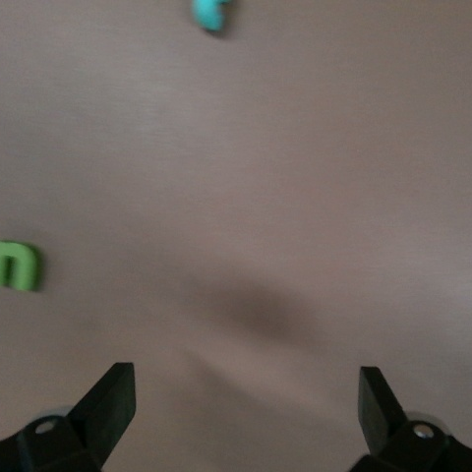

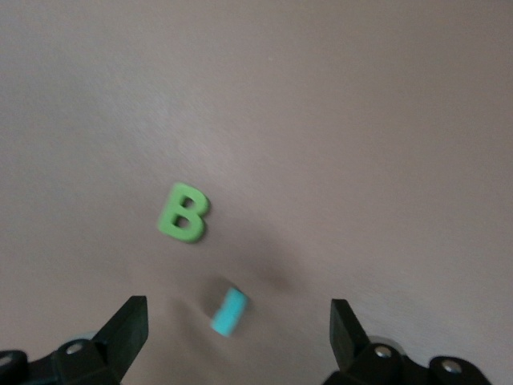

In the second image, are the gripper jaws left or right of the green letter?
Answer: right
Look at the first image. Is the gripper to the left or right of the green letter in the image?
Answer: right
